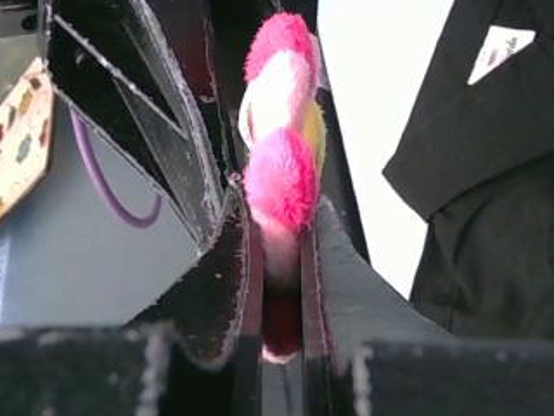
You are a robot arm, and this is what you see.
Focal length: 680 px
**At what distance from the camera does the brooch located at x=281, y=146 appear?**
11.2 centimeters.

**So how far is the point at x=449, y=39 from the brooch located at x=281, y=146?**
26.2 centimeters.

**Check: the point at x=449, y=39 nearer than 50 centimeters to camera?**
Yep.

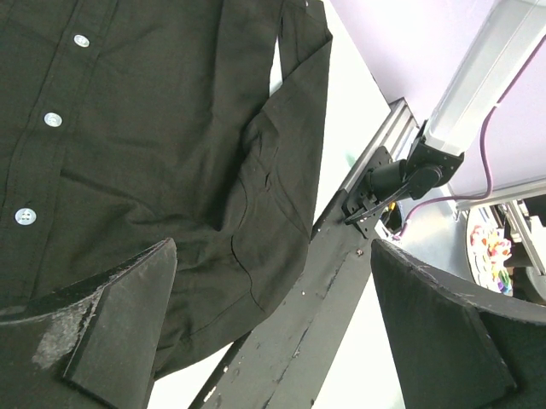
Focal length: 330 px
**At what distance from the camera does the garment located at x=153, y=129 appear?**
31.7 centimeters.

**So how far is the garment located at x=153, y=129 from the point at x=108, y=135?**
4.3 centimeters.

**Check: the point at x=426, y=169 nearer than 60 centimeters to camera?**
Yep.

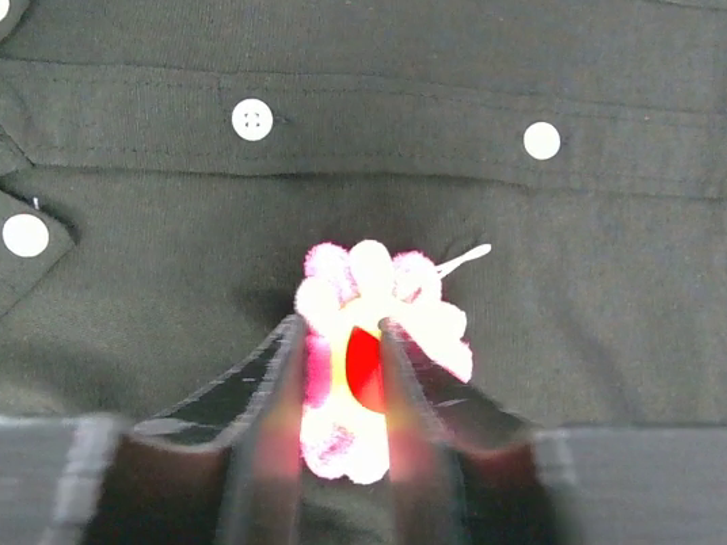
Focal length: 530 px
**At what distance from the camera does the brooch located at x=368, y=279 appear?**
14.5 centimeters.

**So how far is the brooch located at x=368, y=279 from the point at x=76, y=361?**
8.8 centimeters.

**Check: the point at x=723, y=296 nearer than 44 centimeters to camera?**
Yep.

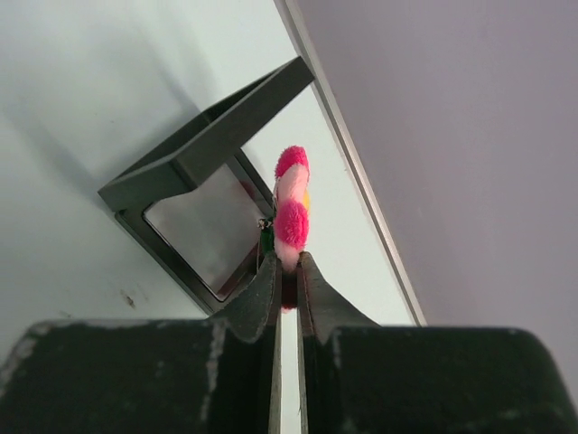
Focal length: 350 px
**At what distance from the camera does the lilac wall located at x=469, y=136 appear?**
25.2 centimeters.

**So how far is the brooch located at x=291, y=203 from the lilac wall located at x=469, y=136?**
18.5 centimeters.

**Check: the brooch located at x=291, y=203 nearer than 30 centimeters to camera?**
Yep.

